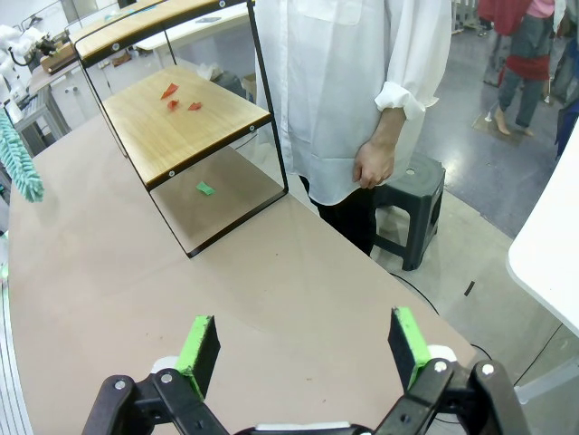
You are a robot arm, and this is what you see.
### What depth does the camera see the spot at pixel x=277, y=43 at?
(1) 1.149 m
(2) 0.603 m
(2)

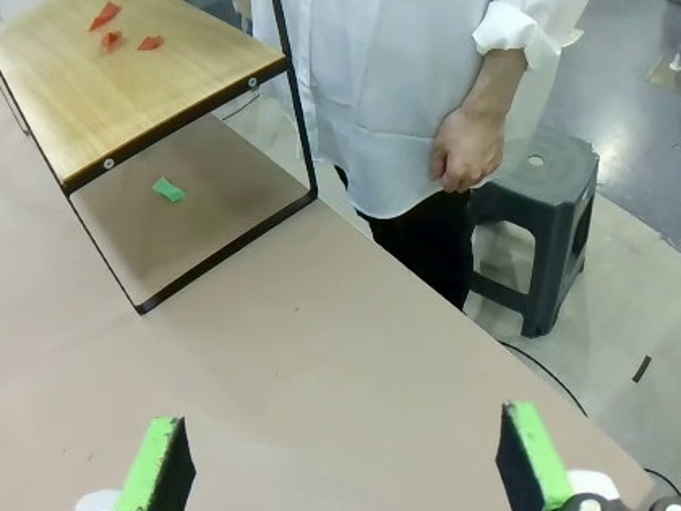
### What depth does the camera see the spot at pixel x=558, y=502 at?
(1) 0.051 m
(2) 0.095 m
(2)

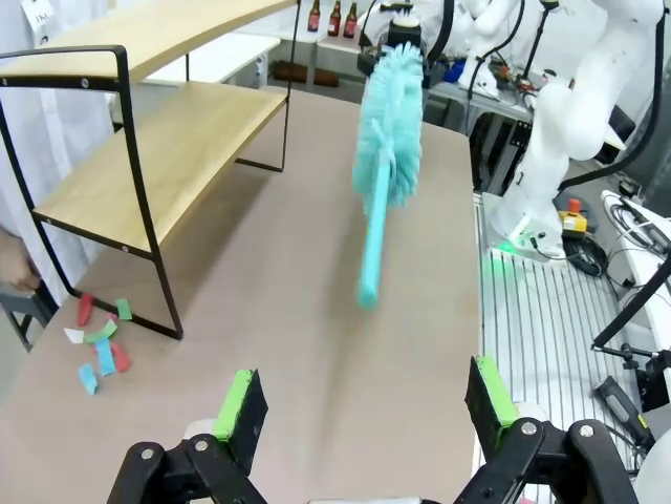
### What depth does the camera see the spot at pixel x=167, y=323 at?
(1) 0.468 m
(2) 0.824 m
(1)

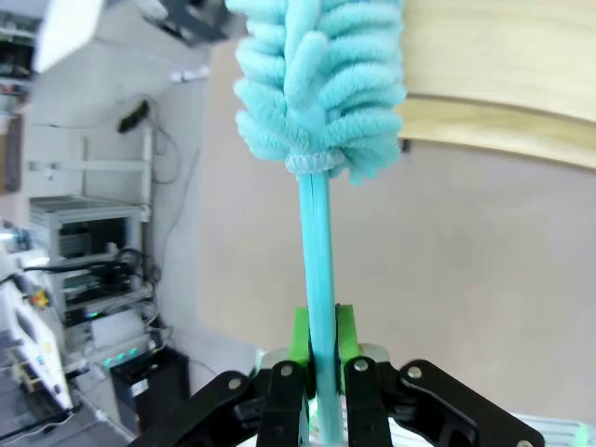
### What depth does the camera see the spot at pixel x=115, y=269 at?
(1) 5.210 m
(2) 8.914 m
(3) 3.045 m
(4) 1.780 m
(4)

